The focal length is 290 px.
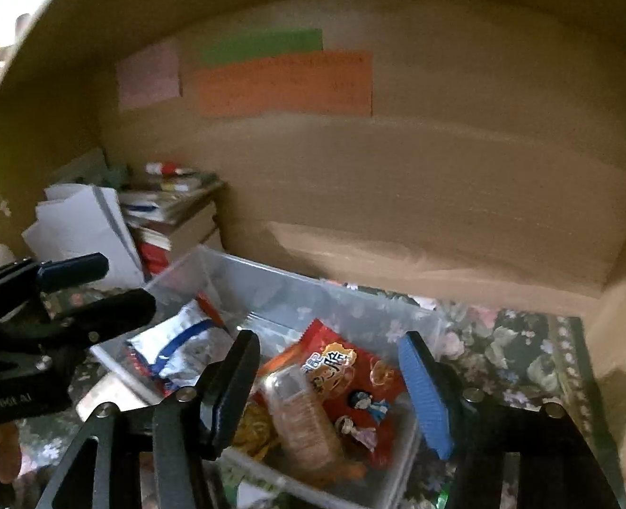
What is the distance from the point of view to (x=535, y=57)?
15.4cm

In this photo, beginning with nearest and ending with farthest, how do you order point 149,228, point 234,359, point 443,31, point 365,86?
point 234,359, point 443,31, point 365,86, point 149,228

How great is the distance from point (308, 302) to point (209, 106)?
10.10 inches

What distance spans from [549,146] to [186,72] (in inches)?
15.97

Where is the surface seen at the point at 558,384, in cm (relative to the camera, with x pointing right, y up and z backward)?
(25.1, -13.1, -19.8)

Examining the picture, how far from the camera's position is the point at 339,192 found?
309mm

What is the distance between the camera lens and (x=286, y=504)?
126mm

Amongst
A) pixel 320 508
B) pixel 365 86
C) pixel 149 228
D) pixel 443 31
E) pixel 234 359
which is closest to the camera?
pixel 234 359

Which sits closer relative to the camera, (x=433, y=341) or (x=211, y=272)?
(x=433, y=341)

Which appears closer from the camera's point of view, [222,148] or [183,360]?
[183,360]

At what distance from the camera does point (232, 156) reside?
0.333 metres

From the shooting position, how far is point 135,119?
0.349 metres

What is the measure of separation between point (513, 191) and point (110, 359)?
0.382 meters

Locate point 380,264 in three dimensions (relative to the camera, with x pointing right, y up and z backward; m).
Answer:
(0.079, -0.011, -0.338)

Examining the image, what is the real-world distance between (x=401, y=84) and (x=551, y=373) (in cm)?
32.7

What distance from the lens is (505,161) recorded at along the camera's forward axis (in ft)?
0.726

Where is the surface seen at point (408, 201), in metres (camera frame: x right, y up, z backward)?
(0.097, 0.054, -0.285)

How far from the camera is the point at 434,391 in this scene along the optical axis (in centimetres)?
7.6

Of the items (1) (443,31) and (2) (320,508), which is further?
(1) (443,31)

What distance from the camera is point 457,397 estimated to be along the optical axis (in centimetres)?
7.0

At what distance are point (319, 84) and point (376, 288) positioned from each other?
24.3cm

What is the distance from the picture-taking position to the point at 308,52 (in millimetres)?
236

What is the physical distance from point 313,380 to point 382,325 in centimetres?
7.5
